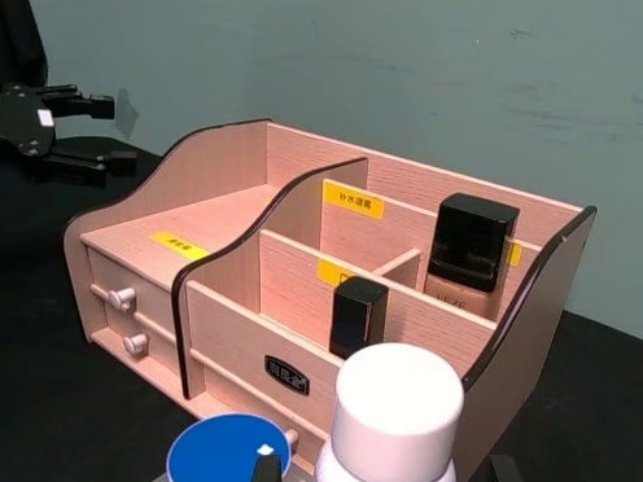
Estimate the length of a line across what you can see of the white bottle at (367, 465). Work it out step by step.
Actual size: about 4.0 cm
Edge pixels: (317, 461), (454, 472)
Apparent size = sqrt((454 - 317)^2 + (472 - 461)^2) = 137 px
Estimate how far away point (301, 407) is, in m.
0.259
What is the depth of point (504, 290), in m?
0.292
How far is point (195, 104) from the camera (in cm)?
69.5
